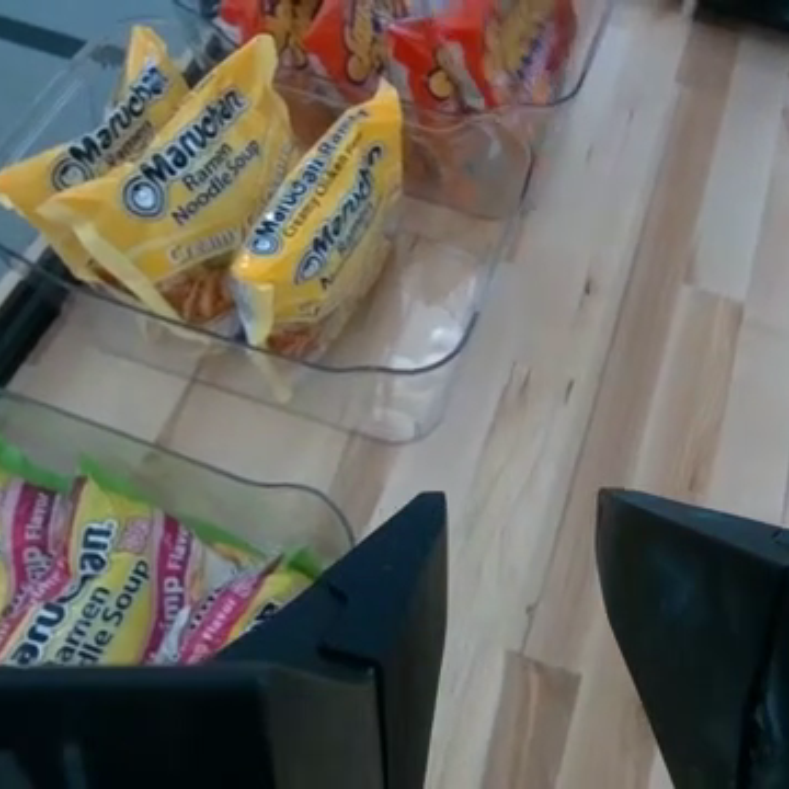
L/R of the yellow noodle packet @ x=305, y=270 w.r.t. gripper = left
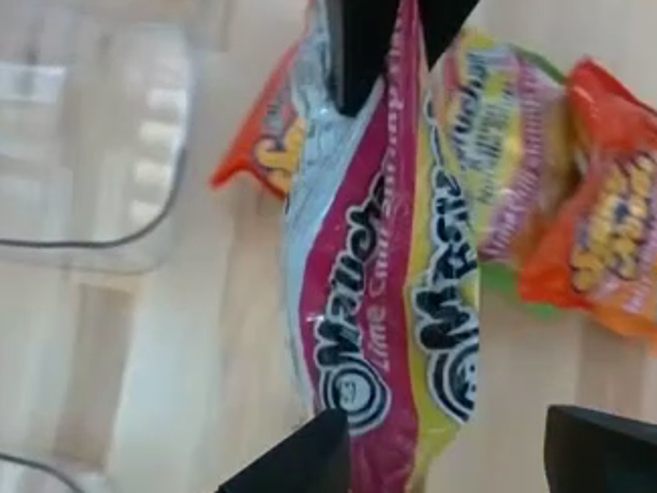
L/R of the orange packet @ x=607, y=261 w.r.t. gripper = right
